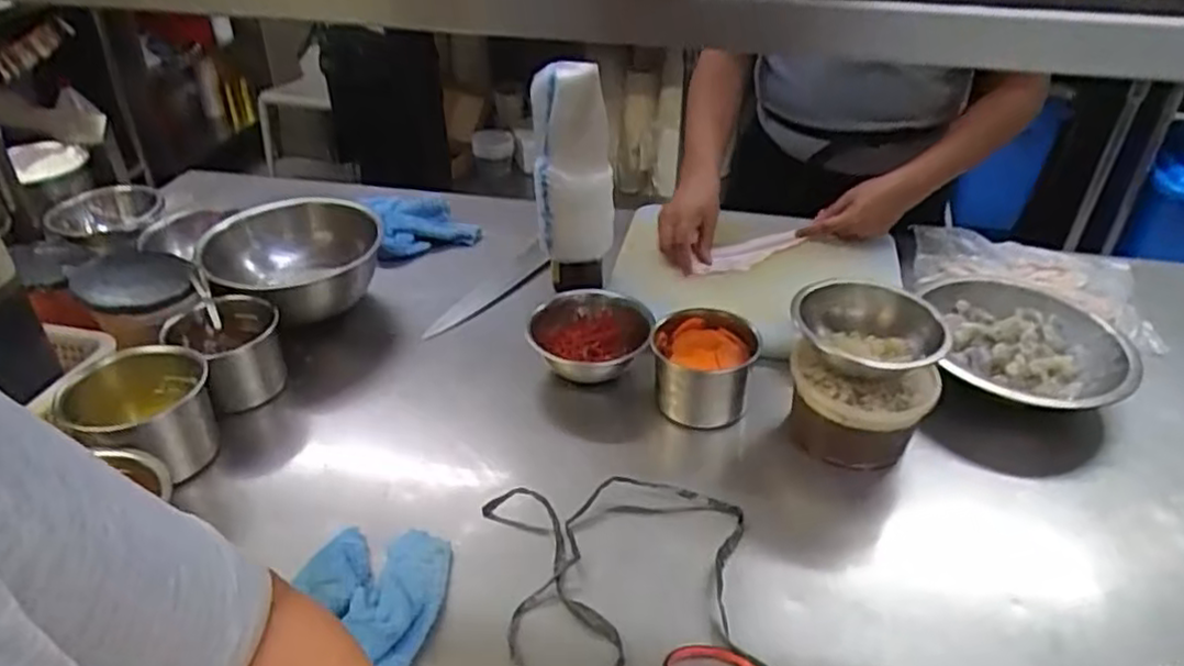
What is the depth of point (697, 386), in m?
0.820
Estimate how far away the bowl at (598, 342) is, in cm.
93.9
